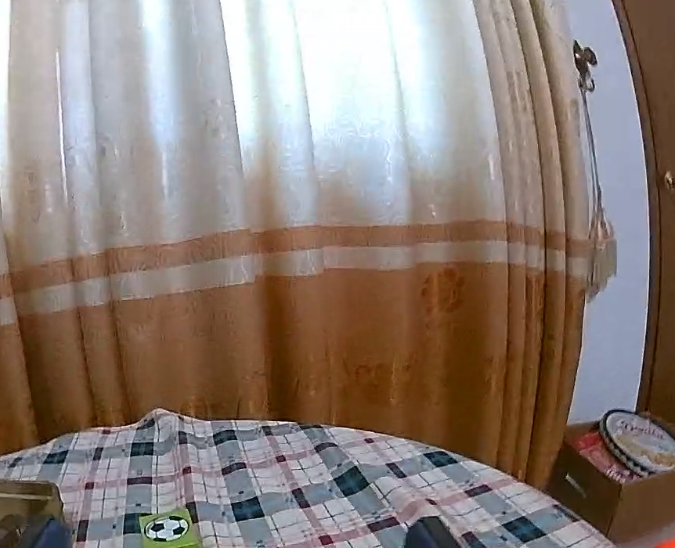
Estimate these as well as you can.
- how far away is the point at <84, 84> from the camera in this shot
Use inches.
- approximately 20.8in
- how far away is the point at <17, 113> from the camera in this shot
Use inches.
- approximately 20.4in
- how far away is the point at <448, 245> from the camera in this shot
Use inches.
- approximately 31.8in
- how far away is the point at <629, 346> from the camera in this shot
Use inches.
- approximately 44.1in
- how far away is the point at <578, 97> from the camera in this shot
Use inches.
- approximately 31.2in
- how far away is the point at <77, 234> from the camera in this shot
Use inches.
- approximately 21.2in
